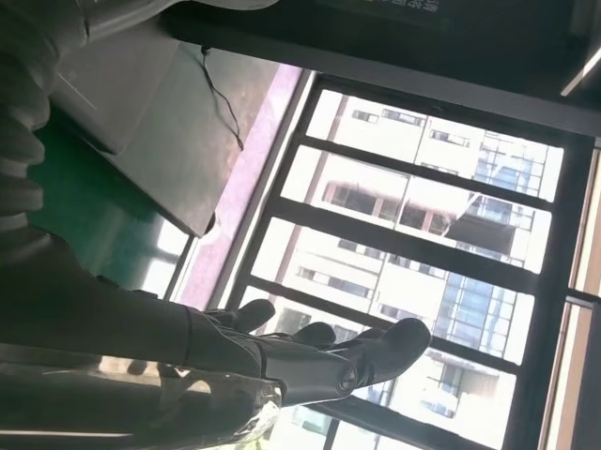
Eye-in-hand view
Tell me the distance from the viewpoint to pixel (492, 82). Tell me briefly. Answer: Depth: 37.1 cm.
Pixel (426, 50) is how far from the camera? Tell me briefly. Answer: About 39.2 cm.
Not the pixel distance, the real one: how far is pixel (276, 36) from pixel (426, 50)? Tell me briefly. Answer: The distance is about 15.3 cm.
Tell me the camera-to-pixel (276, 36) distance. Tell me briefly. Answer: It's 41.9 cm away.
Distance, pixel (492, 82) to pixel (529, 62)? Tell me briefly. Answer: Estimated: 3.8 cm.
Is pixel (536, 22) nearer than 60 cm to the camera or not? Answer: Yep.
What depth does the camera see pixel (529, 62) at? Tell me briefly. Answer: I'd estimate 36.7 cm.
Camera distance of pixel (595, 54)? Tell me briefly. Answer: Estimated at 35.5 cm.
